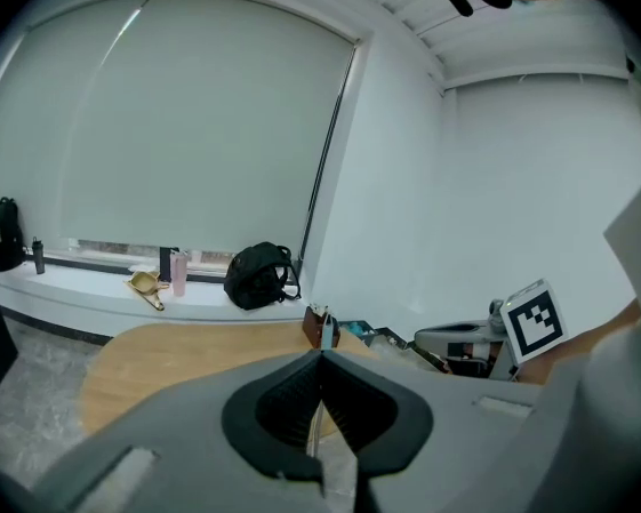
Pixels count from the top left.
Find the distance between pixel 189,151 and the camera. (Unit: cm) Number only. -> 75.3
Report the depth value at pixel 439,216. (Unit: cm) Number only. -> 138.4
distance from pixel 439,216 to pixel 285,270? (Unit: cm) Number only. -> 141.0
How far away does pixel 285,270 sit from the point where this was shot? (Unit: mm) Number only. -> 1154
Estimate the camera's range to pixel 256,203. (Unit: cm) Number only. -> 102.6
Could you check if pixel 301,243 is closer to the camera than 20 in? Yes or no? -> No
